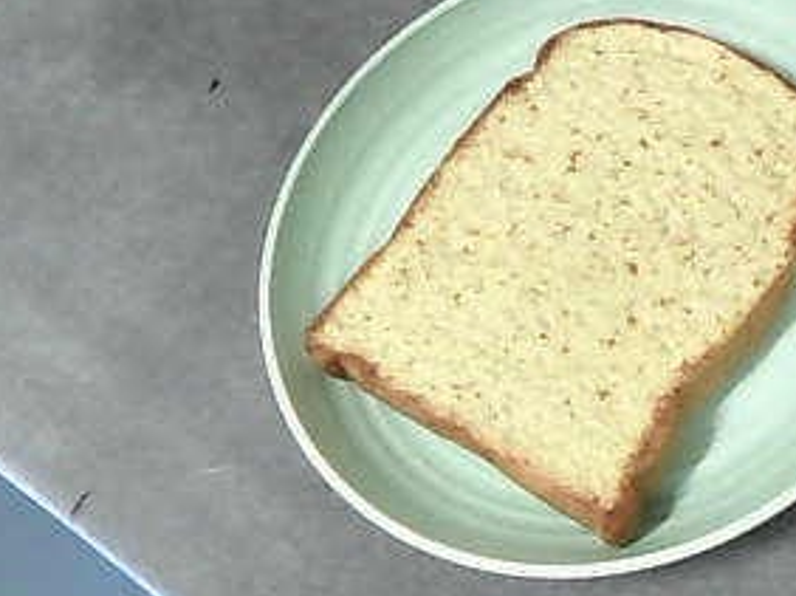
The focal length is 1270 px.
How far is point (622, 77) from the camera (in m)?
0.38
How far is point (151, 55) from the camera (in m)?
0.47
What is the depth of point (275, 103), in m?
0.44
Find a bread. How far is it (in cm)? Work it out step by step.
Location: (594, 255)
Opposite edges: (463, 444), (717, 43)
Size in pixels = sqrt((717 - 463)**2 + (444 - 43)**2) = 475 px
True size ~ 13.9 cm
Distance from the camera = focal length * true size / size in pixels = 1270 * 13.9 / 475 = 37.2 cm
